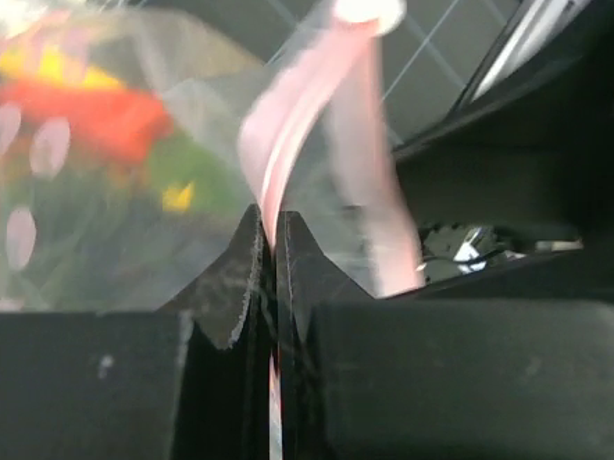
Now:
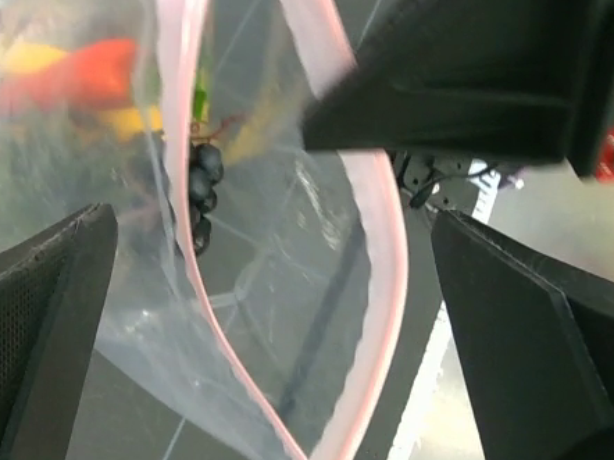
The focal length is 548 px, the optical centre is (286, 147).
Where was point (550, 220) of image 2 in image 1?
hidden
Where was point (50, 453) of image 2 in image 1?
on the gripper
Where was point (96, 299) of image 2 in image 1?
on the gripper
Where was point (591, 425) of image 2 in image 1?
on the gripper
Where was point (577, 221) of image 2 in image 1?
hidden
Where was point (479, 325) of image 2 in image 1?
on the gripper
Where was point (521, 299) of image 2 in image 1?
on the gripper
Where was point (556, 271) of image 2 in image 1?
on the gripper
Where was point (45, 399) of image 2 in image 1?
on the gripper
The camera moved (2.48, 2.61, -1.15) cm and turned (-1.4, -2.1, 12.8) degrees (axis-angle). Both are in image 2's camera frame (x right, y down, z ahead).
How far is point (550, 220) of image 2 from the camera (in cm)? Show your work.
In image 1: hidden, so can't triangulate
Estimated depth: about 61.0 cm
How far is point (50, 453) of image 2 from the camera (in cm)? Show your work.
In image 1: it moves with the camera, so can't triangulate
Estimated depth: about 10.7 cm
